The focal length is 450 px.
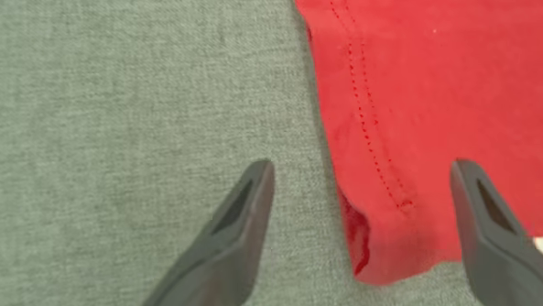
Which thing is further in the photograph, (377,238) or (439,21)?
(439,21)

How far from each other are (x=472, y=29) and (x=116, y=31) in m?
0.114

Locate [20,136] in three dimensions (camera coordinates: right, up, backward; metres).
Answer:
(-0.066, 0.005, -0.133)

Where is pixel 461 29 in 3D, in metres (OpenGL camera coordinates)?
(0.065, 0.043, -0.145)

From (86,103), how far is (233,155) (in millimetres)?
43

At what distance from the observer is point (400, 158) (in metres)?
0.132

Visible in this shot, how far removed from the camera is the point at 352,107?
13.5cm

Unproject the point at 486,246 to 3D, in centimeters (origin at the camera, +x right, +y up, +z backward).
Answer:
(3.9, -1.7, -7.8)

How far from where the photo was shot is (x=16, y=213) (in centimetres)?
12.9

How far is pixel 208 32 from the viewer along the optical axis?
5.56 inches

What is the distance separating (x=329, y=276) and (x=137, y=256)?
0.167 feet

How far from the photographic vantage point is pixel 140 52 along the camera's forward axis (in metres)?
0.139

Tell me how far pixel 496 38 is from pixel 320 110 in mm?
69

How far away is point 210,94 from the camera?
0.449 ft

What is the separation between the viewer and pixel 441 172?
13.2 cm

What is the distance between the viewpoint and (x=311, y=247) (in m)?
0.129

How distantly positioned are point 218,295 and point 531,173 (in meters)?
0.108

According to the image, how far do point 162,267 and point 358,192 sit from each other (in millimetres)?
56

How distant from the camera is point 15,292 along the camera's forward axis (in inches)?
4.94
